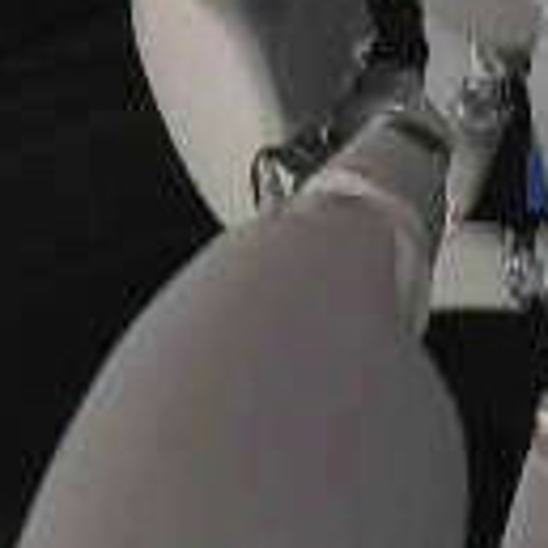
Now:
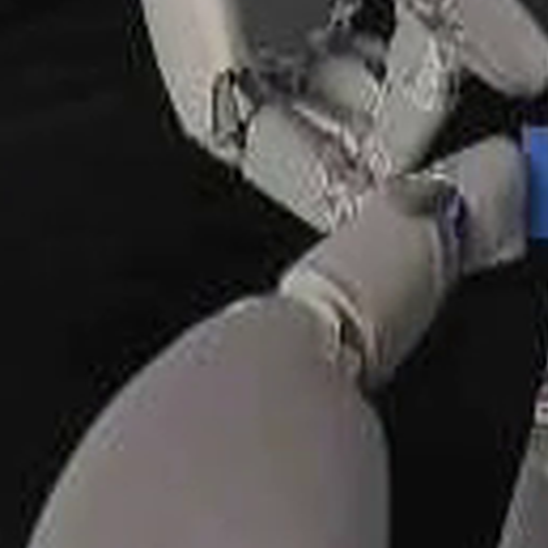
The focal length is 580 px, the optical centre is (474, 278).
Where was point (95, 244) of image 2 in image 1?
[123, 258]
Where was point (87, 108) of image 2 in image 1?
[109, 124]
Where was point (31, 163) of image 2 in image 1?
[56, 183]
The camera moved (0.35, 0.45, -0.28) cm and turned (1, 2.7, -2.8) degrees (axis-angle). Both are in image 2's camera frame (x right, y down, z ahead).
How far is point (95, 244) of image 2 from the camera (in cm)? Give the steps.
Match in image 1: (123, 258)
Lens distortion: too large to triangulate
Depth ~ 83.2 cm
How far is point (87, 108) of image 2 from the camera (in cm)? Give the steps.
Match in image 1: (109, 124)
Lens distortion: too large to triangulate
Depth ~ 97.5 cm
